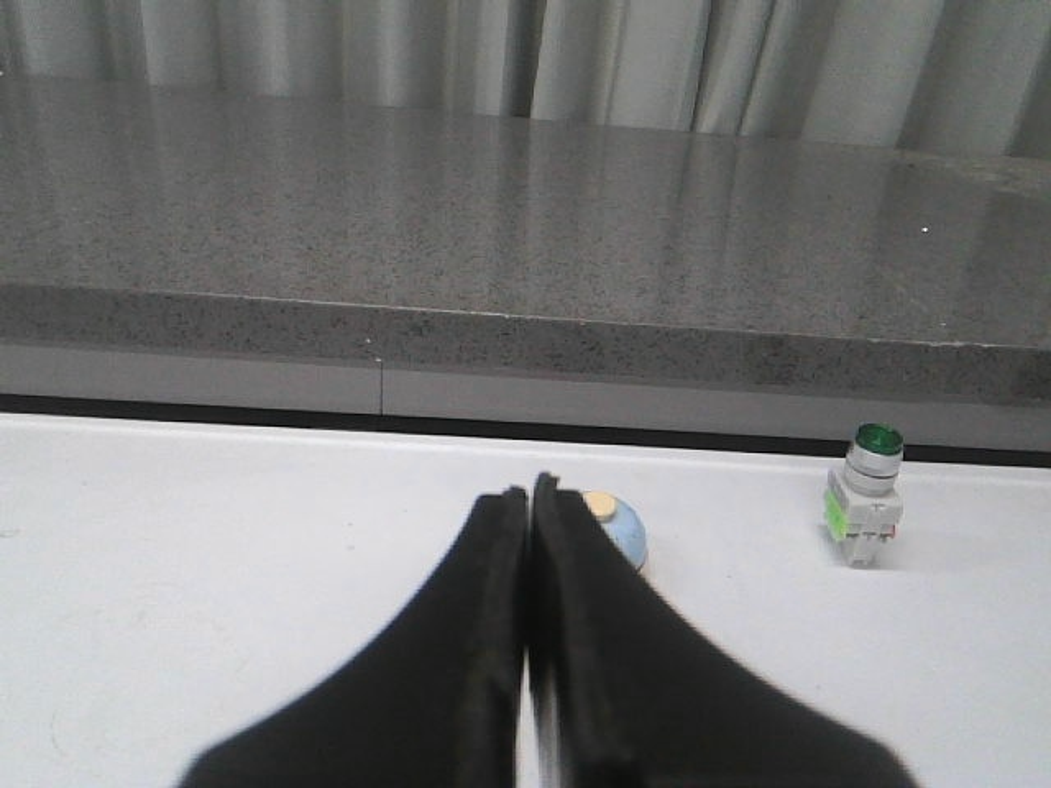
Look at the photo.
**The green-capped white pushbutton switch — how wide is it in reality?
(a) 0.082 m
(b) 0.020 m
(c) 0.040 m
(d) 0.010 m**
(c) 0.040 m

